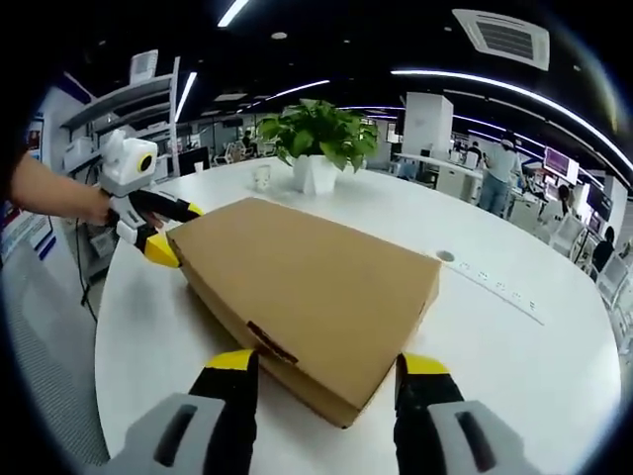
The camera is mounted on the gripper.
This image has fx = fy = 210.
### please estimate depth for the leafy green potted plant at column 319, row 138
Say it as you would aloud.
Fifty-two centimetres.

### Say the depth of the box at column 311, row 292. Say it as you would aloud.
Thirteen centimetres.

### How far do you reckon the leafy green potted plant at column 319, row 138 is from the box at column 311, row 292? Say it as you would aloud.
Fifty-three centimetres.

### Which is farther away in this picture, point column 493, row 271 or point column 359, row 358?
Point column 493, row 271.

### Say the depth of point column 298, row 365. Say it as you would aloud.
Nine centimetres.

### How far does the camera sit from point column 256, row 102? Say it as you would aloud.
Five hundred seven centimetres.

